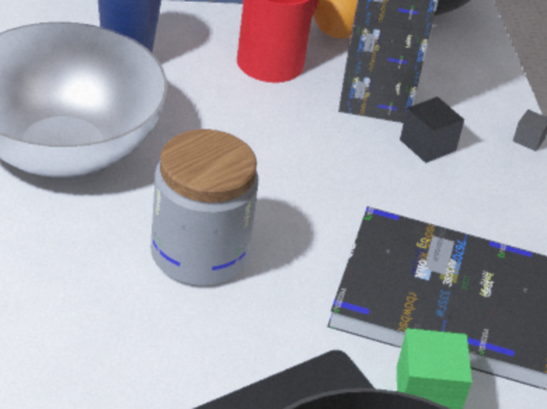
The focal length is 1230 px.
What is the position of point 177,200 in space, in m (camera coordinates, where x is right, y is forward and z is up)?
(-0.076, 0.976, 0.003)

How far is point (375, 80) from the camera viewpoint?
120.1 cm

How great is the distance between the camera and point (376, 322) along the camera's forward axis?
1000mm

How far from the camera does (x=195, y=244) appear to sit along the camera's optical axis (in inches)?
39.27

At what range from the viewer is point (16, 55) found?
1160 millimetres

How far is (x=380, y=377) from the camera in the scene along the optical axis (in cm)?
98.4

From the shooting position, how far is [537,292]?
3.434 feet

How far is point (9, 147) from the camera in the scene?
1.043 meters

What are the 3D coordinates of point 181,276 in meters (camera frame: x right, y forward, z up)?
(-0.076, 1.025, -0.060)

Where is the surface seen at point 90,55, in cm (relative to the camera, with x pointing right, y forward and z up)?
(-17.5, 117.9, 14.3)

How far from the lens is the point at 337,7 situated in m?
1.289

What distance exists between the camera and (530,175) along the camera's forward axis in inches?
46.97
